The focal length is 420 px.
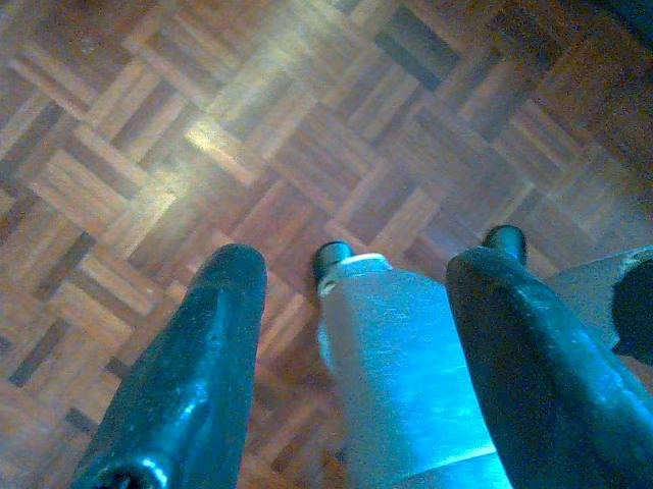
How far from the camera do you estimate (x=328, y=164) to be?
0.644 meters

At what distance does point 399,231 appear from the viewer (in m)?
0.656

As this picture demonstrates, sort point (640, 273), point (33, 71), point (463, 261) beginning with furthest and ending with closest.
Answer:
point (33, 71) → point (640, 273) → point (463, 261)

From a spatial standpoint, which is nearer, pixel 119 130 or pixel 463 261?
pixel 463 261

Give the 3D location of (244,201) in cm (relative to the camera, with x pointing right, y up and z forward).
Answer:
(-12.2, 6.4, 63.7)

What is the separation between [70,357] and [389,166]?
57.1 centimetres

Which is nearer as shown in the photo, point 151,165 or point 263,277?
point 263,277

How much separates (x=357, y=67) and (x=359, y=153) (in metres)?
0.133

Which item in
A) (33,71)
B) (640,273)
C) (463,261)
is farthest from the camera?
(33,71)

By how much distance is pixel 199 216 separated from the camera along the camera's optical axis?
2.082ft

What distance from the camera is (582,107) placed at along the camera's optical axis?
2.186ft

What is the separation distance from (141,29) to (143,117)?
0.131 metres

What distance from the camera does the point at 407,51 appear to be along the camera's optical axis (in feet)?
2.114

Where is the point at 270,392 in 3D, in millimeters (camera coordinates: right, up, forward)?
(-83, -238, 651)

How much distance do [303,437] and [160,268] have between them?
0.350 m

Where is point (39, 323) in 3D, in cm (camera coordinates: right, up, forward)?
(-43.0, -12.3, 62.4)

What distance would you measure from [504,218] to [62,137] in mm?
696

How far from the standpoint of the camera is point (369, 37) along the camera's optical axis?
63.9cm

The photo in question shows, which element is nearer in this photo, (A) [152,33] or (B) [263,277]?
(B) [263,277]

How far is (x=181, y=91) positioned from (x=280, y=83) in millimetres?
150

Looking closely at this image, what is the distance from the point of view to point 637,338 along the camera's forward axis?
285 mm

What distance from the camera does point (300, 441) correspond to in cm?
65.8

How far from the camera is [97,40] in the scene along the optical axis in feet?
2.016
